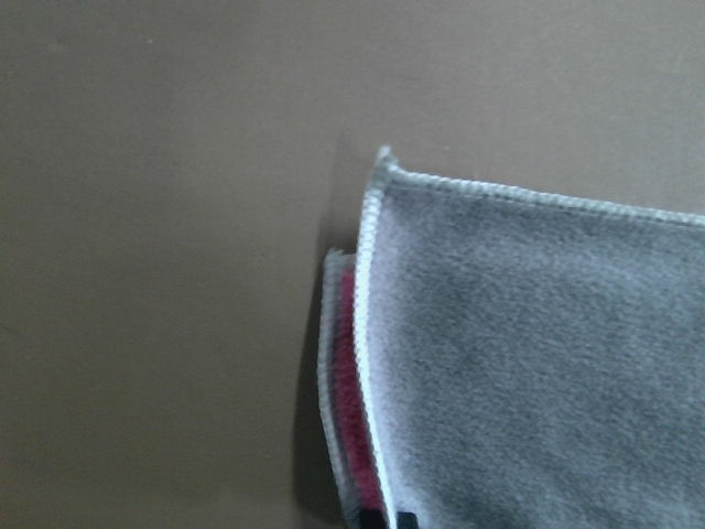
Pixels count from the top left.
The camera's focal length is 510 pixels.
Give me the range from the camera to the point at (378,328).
I'd say 7.0in.

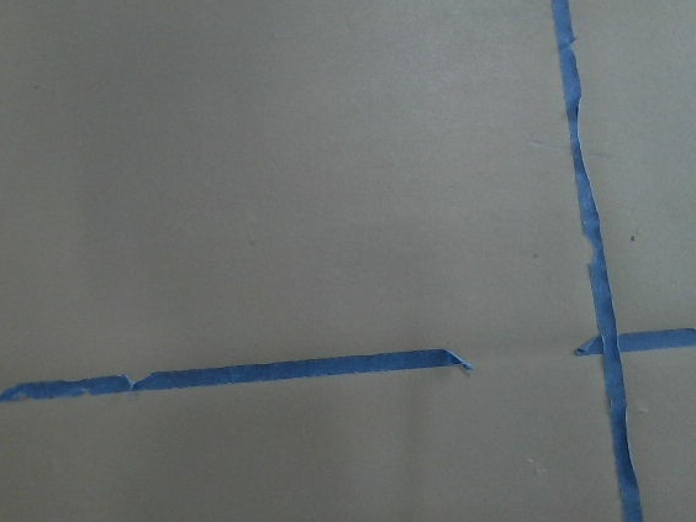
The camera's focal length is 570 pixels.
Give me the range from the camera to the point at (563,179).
I'd say 13.1in.

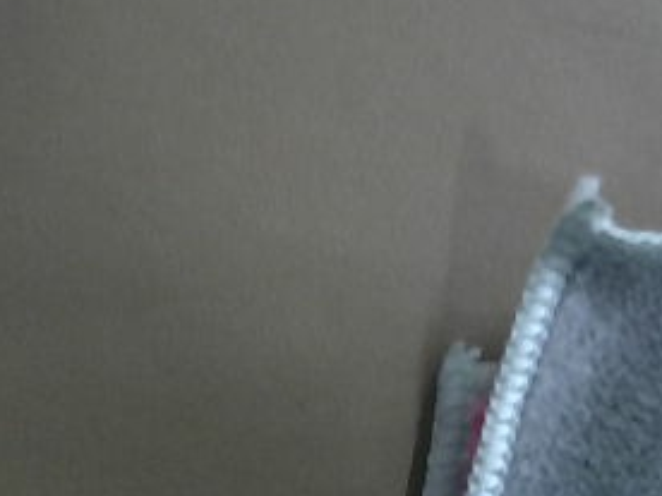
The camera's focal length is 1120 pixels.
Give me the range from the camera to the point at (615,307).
I'd say 7.1in.

